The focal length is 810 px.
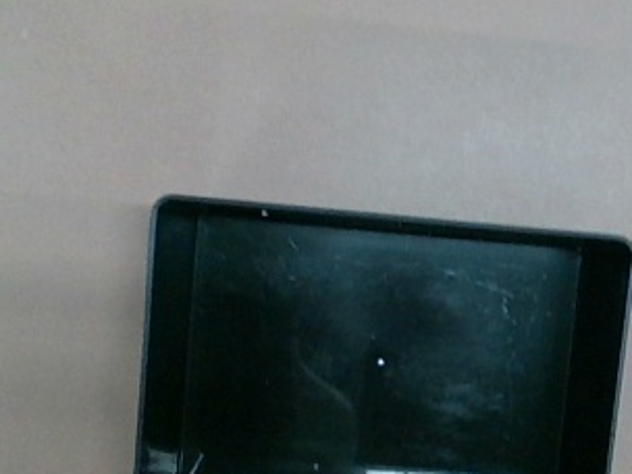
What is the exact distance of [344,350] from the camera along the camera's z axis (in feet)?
2.071

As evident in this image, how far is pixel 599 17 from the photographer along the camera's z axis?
0.605m

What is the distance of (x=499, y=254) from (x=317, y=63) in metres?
0.204

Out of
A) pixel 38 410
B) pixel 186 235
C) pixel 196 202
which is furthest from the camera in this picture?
pixel 38 410

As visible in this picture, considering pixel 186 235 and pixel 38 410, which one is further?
pixel 38 410

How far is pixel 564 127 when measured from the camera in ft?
2.004

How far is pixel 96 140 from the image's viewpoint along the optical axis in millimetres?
637

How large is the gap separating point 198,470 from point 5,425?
0.157m

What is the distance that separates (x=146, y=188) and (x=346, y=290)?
0.173m

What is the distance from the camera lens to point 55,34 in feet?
2.086

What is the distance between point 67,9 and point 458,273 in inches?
14.25

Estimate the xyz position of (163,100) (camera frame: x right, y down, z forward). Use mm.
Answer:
(-116, -104, 632)

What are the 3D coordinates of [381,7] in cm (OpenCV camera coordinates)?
(5.1, -17.5, 61.7)

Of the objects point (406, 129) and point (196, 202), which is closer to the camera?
point (196, 202)

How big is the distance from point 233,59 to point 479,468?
37.4 cm

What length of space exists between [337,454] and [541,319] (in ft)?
0.634

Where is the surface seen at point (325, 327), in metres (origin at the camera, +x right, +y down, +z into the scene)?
(0.008, 0.071, 0.631)

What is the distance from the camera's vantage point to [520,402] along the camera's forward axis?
24.52 inches

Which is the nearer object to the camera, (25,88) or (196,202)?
(196,202)

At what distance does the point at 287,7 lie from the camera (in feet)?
2.042

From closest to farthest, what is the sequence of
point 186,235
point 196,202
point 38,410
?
1. point 196,202
2. point 186,235
3. point 38,410

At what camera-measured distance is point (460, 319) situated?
0.623 m

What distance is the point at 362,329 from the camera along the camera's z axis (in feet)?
2.065
